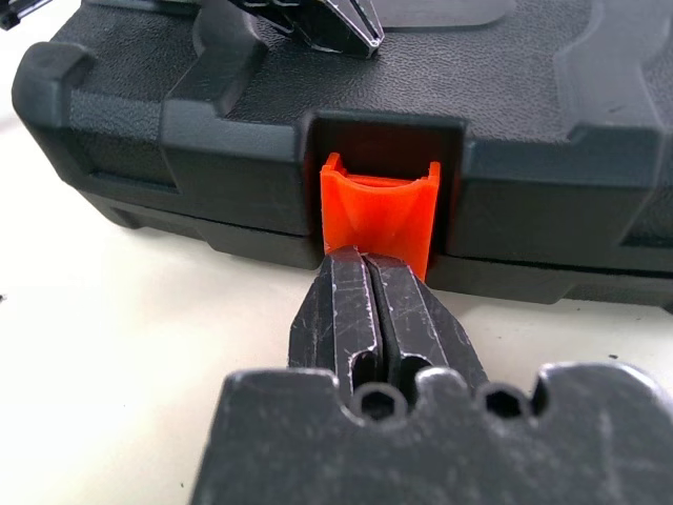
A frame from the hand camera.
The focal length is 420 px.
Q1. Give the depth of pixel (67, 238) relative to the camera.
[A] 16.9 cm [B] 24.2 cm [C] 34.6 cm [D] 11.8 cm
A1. A

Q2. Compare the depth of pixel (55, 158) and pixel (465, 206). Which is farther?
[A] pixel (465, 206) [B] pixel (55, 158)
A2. B

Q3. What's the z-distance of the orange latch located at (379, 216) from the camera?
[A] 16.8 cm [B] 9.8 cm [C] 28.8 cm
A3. B

